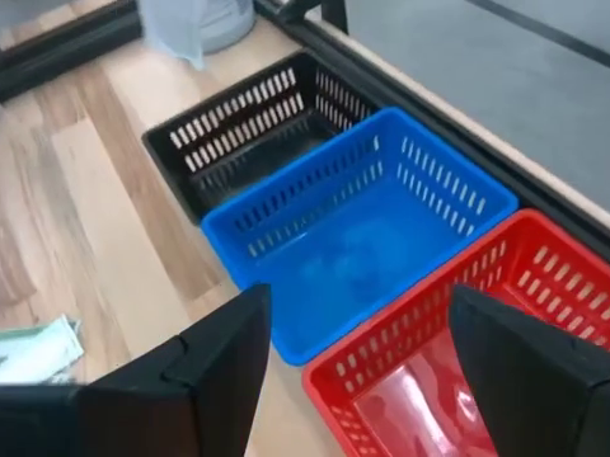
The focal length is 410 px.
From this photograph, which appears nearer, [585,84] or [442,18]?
[585,84]

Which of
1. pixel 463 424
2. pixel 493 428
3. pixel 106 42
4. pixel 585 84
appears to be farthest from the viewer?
pixel 585 84

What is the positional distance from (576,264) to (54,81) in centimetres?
55.2

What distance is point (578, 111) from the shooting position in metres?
1.46

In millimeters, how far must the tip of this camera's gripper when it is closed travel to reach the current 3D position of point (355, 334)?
94

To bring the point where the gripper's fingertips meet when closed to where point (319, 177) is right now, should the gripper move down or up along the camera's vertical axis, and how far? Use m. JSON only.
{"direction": "up", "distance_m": 0.054}

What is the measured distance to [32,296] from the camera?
320 mm

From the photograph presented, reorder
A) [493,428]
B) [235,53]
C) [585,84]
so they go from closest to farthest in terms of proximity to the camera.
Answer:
1. [493,428]
2. [235,53]
3. [585,84]

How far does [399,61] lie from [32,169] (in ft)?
5.65

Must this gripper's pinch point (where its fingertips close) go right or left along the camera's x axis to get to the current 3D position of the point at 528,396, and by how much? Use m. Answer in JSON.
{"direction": "right", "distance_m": 0.024}

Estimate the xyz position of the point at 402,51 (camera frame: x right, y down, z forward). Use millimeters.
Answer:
(447, -812, 1859)

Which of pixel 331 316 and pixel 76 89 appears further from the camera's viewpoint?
pixel 76 89

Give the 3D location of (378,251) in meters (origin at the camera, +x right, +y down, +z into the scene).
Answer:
(0.051, 0.016, 0.282)

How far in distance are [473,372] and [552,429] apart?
0.03m

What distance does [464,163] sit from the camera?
0.794ft

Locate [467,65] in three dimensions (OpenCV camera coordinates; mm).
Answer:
(694, -699, 1721)

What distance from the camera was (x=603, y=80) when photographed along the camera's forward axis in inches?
60.00

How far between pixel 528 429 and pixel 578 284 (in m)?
0.17

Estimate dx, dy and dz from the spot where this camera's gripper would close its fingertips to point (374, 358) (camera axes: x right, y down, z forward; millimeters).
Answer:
(22, 51, 108)

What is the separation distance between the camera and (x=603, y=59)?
1591mm

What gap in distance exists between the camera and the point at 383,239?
286 mm

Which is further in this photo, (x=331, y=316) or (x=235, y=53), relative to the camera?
(x=235, y=53)

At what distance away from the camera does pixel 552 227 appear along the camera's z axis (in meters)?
0.21

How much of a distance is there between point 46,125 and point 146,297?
0.27 meters

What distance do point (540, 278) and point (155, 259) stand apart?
10.36 inches

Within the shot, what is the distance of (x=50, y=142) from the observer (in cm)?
42.5

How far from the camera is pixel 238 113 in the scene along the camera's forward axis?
34.3 centimetres
